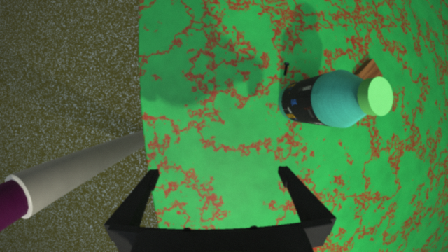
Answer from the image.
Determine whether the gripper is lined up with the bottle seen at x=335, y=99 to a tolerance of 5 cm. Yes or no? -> no
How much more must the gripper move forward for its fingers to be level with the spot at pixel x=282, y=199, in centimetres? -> 9.6 cm
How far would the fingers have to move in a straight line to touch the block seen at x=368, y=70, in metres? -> 0.296 m
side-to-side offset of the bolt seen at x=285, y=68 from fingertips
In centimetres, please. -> right: 9.9 cm
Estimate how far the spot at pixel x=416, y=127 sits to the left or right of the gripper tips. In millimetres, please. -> right: 423 mm
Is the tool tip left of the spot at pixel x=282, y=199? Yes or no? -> yes
